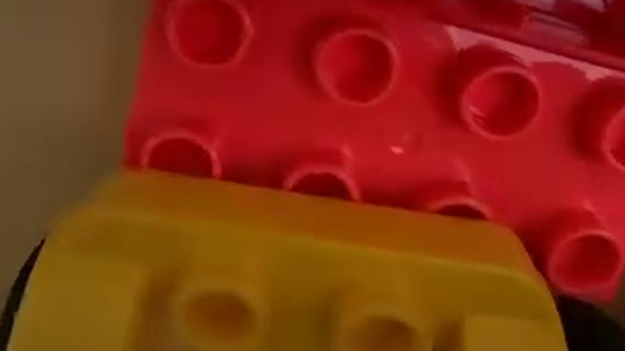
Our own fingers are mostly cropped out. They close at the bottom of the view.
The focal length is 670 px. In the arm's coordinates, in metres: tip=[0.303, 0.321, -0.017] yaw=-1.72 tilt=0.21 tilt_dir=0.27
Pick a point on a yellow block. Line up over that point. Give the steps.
Yellow block: at (288, 239)
Going straight down, the gripper lands at: (304, 341)
Error right in the image ≈ 0.000 m
Error up in the image ≈ 0.027 m
Image right, in the arm's axes = (cos(yaw), sin(yaw)) = (cos(-1.72), sin(-1.72)) = (-0.149, -0.989)
Image up, in the arm's axes = (-sin(yaw), cos(yaw)) = (0.989, -0.149)
Move = error right × image right + error up × image up = 0.000 × (-0.149, -0.989) + 0.027 × (0.989, -0.149) = (0.027, -0.004) m
New position = tip + move = (0.303, 0.321) + (0.027, -0.004) = (0.330, 0.317) m
Length of the move = √(0.027² + (-0.004)²) = 0.027 m
Lined up already (within 0.02 m)? 0.027 ≥ 0.02, so no
